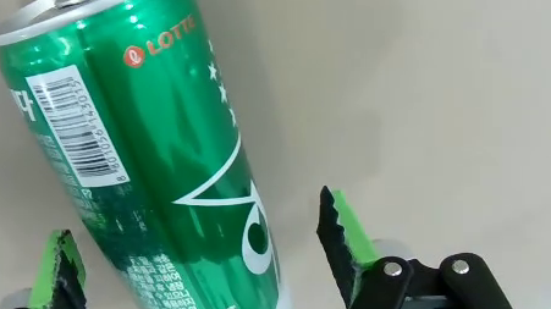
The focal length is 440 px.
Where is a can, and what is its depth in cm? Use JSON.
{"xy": [113, 75], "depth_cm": 9.7}
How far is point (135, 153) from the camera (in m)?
0.10
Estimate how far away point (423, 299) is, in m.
0.10
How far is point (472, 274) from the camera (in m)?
0.10
